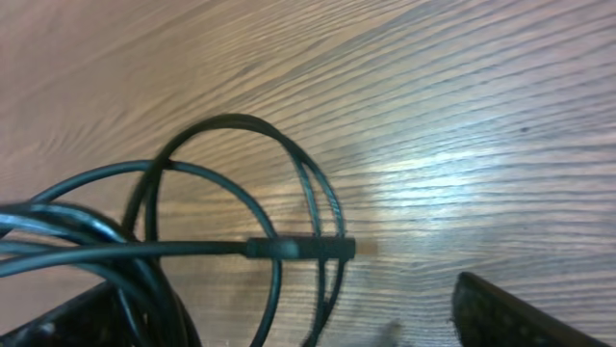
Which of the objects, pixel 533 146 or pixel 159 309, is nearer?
pixel 159 309

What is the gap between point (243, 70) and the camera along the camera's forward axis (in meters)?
0.305

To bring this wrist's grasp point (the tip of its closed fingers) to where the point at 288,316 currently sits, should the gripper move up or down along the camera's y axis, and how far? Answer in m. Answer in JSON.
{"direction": "down", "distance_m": 0.082}

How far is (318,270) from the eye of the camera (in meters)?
0.243

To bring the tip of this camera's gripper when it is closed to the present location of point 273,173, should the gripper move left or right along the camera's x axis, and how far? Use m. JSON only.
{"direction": "left", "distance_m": 0.027}

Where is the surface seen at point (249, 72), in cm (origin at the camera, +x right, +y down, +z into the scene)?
(-5.4, -9.6, 30.2)

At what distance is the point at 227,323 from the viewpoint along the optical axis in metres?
0.275

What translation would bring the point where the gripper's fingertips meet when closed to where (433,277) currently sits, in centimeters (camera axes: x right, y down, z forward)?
(8.8, 3.7, 11.7)

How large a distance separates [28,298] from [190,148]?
1.048ft

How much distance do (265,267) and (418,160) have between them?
0.152 metres

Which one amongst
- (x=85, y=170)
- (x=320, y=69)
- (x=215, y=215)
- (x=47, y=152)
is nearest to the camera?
(x=320, y=69)

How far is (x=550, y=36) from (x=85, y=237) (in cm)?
27.1

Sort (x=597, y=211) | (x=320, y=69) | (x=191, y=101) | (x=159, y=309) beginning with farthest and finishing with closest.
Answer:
1. (x=191, y=101)
2. (x=320, y=69)
3. (x=597, y=211)
4. (x=159, y=309)

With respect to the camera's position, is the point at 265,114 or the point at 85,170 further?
the point at 85,170

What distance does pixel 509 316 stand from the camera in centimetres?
7.1

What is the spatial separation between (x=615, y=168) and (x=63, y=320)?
25.9 cm

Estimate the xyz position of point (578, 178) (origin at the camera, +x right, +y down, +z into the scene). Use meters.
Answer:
(0.165, 0.004, 0.186)

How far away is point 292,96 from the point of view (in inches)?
10.94

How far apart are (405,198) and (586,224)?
0.103 meters

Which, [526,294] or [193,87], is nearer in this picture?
[526,294]

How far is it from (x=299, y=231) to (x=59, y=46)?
0.478 meters

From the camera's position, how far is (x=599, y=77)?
18.8 cm

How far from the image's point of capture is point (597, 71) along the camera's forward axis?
18.9 centimetres

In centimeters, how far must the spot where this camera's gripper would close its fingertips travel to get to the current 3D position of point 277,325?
18.5

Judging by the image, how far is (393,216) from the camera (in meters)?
0.228

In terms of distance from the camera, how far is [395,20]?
24.8cm

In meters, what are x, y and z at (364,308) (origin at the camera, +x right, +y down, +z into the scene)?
(0.043, 0.100, 0.228)
